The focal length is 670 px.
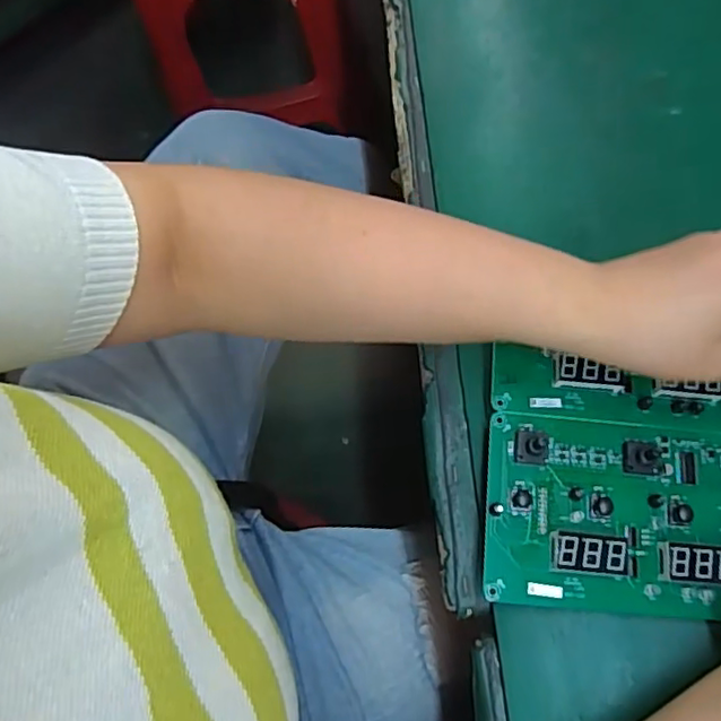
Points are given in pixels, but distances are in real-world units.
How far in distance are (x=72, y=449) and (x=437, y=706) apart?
377 mm

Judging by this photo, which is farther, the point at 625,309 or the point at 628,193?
the point at 628,193

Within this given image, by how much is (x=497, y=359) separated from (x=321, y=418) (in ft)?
2.499

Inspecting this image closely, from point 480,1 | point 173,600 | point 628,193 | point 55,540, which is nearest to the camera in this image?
point 55,540

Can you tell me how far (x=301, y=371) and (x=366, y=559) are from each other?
59.5 cm

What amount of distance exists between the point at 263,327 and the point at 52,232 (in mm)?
110

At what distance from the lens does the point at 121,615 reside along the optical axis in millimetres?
243

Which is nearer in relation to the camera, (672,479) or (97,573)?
(97,573)

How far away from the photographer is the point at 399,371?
3.634 ft

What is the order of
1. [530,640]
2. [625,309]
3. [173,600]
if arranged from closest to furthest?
[173,600] < [625,309] < [530,640]

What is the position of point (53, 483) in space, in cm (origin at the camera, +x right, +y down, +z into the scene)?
(-10.4, 4.2, 24.3)

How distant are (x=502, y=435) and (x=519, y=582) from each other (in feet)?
0.257

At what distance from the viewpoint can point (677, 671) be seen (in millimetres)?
344

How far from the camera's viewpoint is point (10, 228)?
252 mm

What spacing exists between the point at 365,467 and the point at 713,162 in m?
0.767

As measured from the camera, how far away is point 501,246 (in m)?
0.319

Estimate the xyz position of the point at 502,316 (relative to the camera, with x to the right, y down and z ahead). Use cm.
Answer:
(6.8, -2.1, 31.5)

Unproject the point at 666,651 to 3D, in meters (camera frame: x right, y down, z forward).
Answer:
(0.164, 0.155, 0.350)

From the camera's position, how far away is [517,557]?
0.355m

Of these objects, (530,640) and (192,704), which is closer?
(192,704)

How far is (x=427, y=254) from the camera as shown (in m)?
0.314

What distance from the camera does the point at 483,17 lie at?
505mm

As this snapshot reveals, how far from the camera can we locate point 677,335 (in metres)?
0.296
